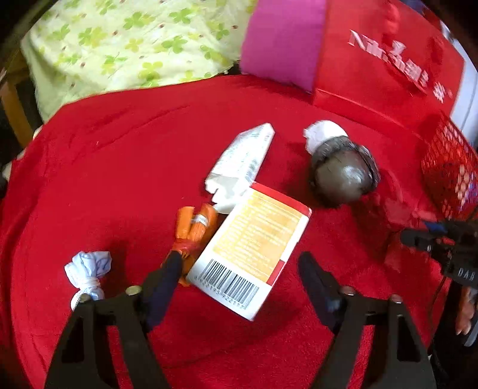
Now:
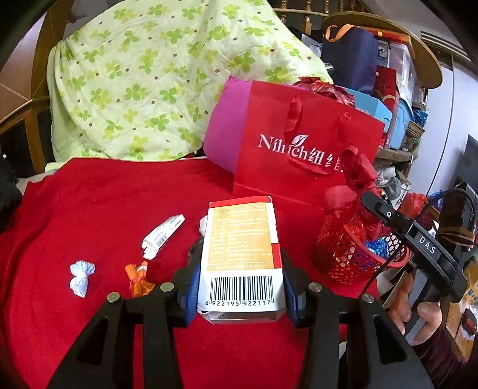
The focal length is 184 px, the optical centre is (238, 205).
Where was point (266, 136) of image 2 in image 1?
[359, 35]
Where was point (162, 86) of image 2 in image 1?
[171, 8]
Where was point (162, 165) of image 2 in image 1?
[191, 85]
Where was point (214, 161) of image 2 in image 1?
[262, 76]
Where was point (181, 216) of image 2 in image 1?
[268, 126]
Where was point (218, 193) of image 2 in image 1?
[293, 103]
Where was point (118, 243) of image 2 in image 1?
[149, 197]
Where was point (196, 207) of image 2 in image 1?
[273, 120]
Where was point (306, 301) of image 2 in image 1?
on the gripper
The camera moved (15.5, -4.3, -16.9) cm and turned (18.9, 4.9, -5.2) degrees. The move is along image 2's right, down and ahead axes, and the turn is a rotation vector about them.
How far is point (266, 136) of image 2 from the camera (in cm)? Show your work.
Match in image 1: (359, 35)
Lens distortion: too large to triangulate
Depth by eye ≈ 43.5 cm
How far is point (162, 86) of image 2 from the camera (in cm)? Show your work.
Match in image 1: (171, 8)
Lens distortion: too large to triangulate
Depth by eye ≈ 76.9 cm
